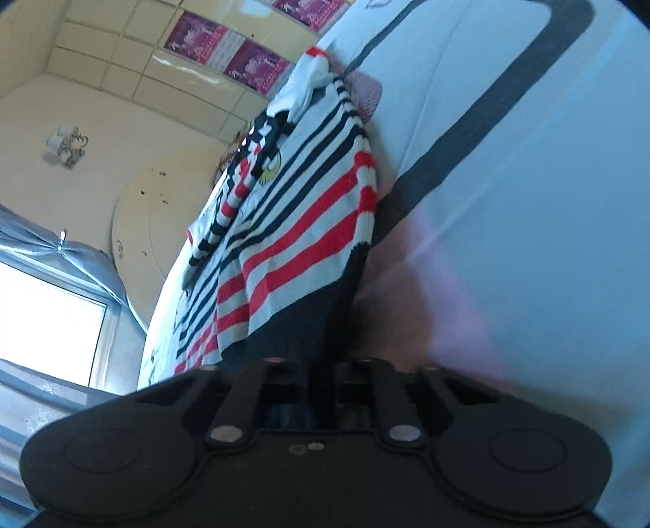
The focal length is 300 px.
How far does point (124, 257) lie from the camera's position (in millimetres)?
1323

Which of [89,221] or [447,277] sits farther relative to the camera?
[89,221]

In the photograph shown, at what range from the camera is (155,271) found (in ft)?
4.633

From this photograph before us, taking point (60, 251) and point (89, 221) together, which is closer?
point (60, 251)

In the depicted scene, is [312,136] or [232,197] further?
[232,197]

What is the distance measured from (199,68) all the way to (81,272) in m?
2.028

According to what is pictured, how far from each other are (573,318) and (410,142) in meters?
0.126

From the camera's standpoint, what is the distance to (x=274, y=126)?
1.221 ft

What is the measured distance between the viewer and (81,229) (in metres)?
1.288

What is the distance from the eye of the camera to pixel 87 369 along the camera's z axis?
3.455ft

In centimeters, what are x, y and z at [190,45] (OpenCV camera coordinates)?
(-108.9, -200.7, 185.6)

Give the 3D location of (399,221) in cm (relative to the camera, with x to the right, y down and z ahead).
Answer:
(4.0, -2.9, 14.5)

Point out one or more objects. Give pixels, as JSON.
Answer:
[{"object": "window", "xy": [45, 317]}]

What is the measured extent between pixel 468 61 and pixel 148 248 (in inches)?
65.37

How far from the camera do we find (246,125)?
255.9 centimetres

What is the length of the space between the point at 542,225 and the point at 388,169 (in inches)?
3.97

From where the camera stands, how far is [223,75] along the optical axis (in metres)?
2.149

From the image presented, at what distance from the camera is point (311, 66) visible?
380 mm
